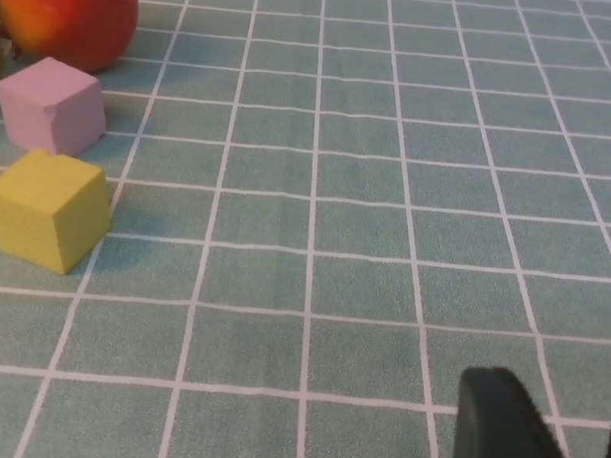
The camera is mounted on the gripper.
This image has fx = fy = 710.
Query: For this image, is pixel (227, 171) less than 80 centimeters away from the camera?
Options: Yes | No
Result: Yes
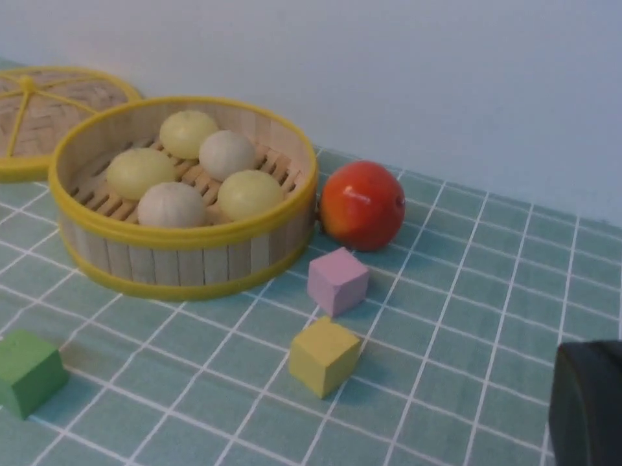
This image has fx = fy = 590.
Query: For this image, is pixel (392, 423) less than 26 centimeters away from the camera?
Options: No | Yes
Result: No
